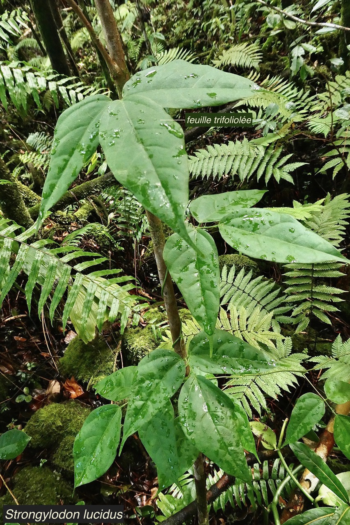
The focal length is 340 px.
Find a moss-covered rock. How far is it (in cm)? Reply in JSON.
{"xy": [57, 430], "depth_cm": 81.0}
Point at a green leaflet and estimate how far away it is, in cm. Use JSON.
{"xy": [147, 157], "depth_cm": 26.1}
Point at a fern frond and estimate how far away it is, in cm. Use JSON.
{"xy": [241, 56], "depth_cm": 135.2}
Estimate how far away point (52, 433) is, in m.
0.811
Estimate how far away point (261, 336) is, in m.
0.756
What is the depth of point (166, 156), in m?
0.259
